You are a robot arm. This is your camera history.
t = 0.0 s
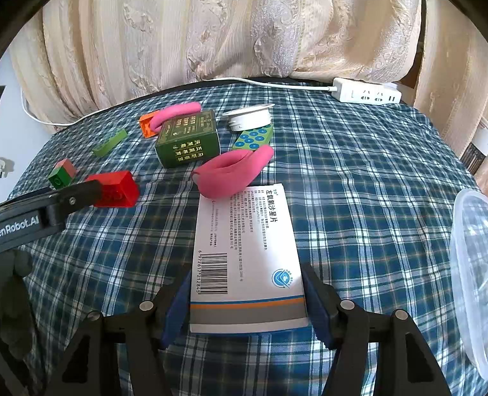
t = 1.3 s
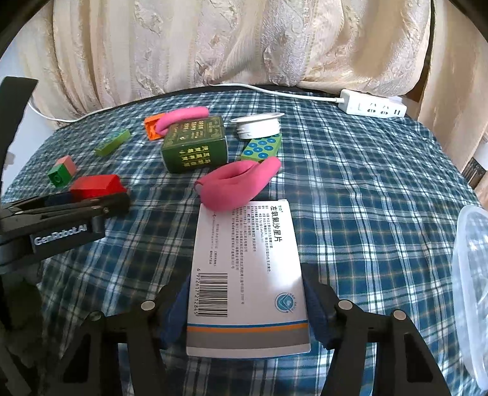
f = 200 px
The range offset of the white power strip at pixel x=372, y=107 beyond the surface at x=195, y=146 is 12 centimeters.
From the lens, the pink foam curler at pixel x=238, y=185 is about 13 centimeters away.
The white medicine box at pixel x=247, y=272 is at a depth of 10 centimeters.
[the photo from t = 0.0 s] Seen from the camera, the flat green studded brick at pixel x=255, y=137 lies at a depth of 20 centimeters.
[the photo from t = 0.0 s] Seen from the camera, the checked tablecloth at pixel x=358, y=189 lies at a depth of 16 centimeters.
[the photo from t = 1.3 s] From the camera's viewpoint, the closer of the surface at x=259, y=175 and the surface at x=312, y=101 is the surface at x=259, y=175.
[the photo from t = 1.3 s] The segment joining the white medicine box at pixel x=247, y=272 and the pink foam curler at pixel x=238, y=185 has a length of 5 centimeters.
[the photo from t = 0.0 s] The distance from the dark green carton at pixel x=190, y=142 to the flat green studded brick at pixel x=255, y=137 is 7 centimeters.
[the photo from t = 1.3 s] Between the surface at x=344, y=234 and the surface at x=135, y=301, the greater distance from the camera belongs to the surface at x=344, y=234.
